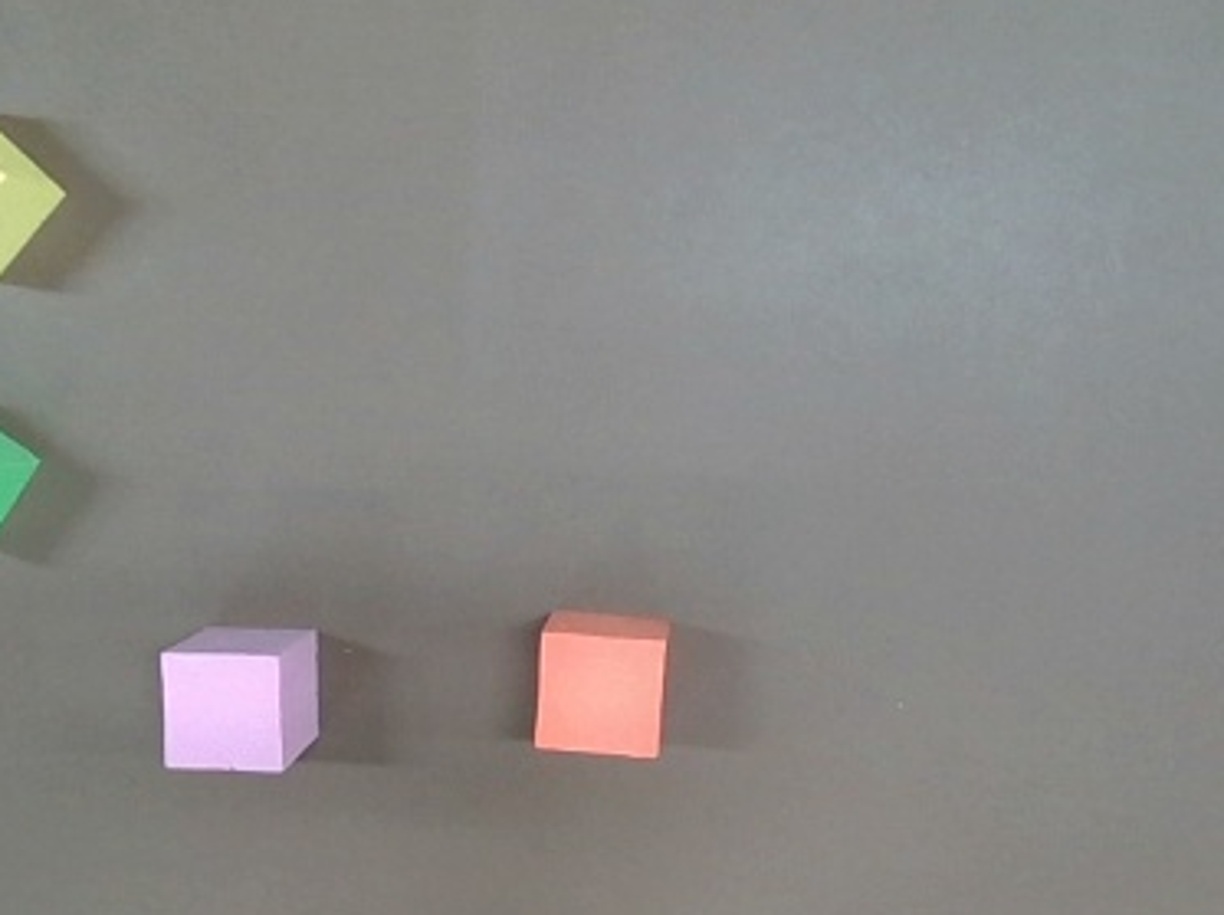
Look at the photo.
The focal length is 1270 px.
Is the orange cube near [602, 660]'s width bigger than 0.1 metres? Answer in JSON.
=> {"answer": false}
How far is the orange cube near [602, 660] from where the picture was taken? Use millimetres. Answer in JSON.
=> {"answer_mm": 625}
